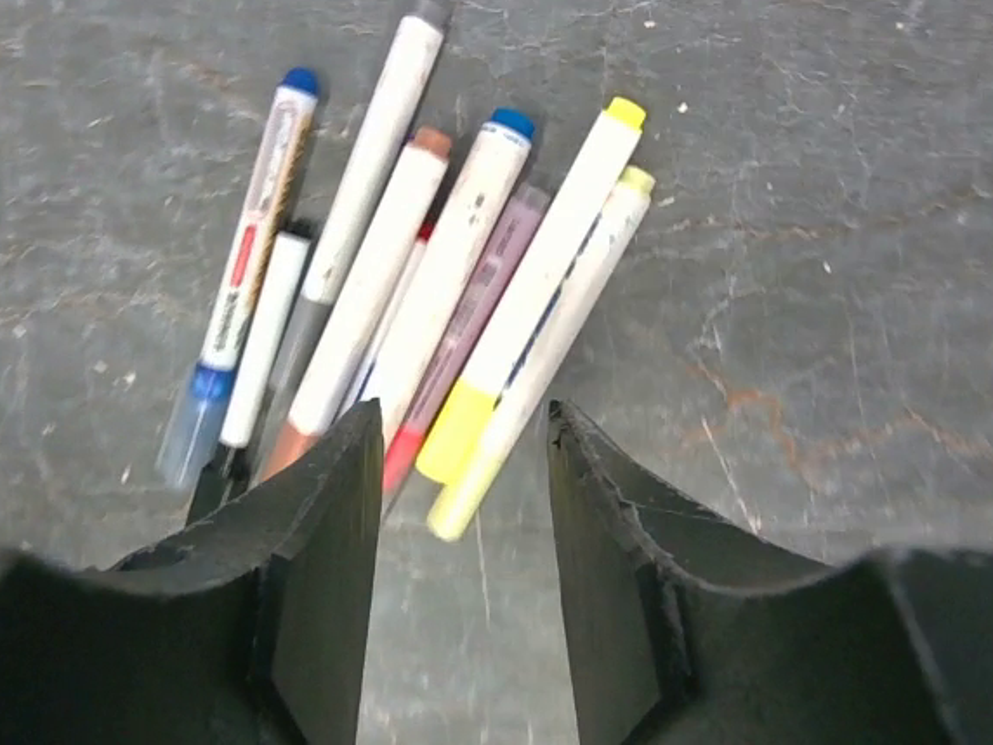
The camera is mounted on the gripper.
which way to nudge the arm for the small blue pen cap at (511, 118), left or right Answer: Pretty sure it's right.
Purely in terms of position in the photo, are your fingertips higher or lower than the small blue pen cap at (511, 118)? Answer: The fingertips are lower in the photo.
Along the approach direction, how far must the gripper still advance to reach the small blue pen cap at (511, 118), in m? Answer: Approximately 0.097 metres.
